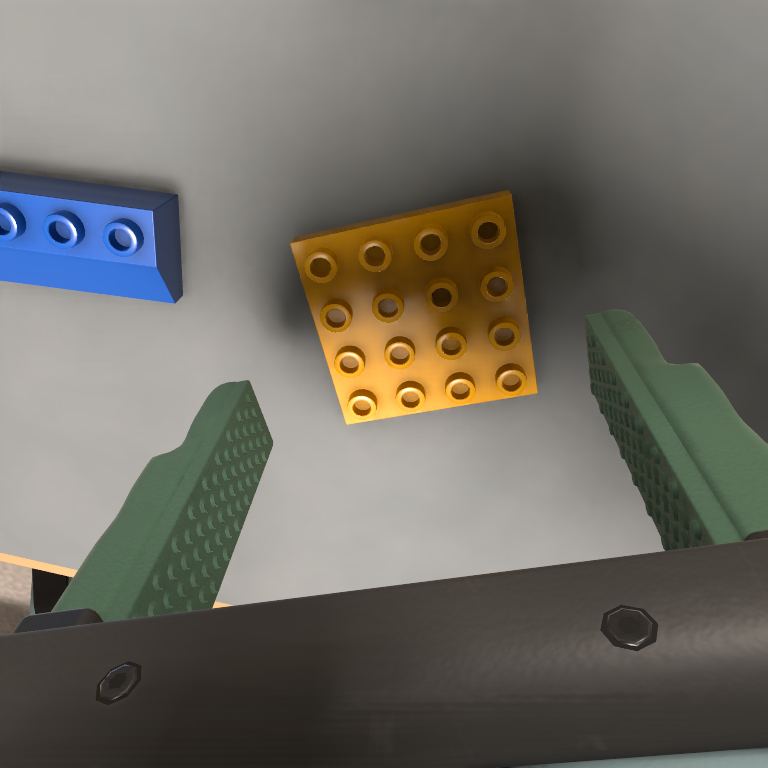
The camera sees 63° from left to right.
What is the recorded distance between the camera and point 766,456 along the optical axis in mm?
88

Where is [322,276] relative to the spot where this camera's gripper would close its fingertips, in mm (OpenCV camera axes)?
(-26, -31, 27)

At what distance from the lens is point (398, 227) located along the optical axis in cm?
17.5

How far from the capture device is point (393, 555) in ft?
0.80

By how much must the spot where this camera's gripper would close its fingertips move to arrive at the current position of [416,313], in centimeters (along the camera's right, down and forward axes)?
(0.1, -2.1, 3.5)

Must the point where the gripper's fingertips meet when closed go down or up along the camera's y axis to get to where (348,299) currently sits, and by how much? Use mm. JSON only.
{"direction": "up", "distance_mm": 25}

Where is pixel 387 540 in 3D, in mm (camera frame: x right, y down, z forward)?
(1, 61, 241)

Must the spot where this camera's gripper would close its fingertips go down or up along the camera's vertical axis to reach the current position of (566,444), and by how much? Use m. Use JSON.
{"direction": "down", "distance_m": 0.021}

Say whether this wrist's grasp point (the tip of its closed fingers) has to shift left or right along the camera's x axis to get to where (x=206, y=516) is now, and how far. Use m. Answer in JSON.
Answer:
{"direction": "left", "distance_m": 0.043}

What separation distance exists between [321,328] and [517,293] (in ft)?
0.20

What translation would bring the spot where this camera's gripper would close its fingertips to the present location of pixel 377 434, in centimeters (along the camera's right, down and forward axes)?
(-1.1, 1.8, 6.5)

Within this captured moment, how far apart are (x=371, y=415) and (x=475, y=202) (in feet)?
0.24

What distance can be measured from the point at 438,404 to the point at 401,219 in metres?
0.06

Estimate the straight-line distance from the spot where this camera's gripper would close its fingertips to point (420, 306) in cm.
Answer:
4.1

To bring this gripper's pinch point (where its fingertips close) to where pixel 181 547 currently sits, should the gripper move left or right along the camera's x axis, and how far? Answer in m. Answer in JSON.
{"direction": "left", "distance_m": 0.043}

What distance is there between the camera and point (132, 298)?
0.20m

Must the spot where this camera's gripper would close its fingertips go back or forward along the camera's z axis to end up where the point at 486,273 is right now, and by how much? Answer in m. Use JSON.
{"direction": "forward", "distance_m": 0.024}

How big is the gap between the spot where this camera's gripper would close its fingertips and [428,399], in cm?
5.0

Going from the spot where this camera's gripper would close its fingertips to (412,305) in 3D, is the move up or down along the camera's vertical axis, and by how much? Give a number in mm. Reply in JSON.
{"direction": "up", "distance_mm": 23}

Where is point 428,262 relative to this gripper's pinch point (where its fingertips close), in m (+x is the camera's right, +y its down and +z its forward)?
(0.005, -0.035, 0.027)
